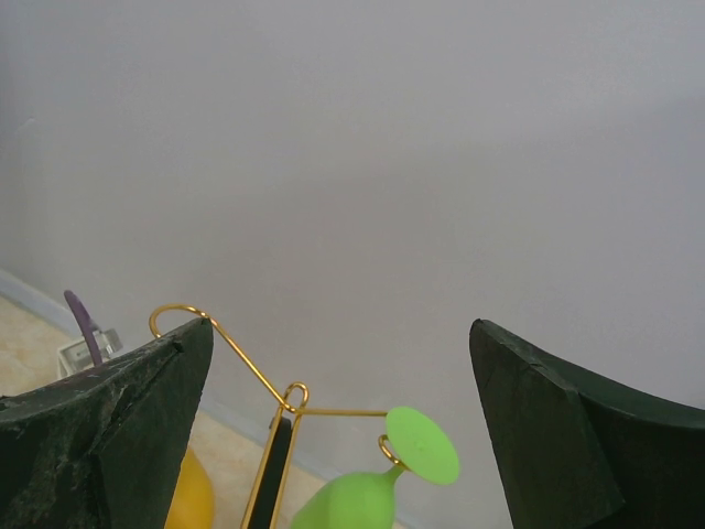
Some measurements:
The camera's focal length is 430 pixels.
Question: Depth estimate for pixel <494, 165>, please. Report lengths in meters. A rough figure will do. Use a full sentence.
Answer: The range from the camera to pixel <494, 165> is 0.46 meters.

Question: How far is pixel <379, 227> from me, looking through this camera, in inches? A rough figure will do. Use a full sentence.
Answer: Pixel <379, 227> has a depth from the camera of 20 inches.

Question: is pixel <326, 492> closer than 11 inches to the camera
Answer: no

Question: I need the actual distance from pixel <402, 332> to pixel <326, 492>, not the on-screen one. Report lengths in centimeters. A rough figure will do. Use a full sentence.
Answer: The estimated distance from pixel <326, 492> to pixel <402, 332> is 22 centimeters.

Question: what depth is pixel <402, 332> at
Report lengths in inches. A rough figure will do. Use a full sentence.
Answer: Pixel <402, 332> is at a depth of 22 inches.

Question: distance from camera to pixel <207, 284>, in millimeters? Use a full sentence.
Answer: Relative to the camera, pixel <207, 284> sits at a depth of 585 millimeters.

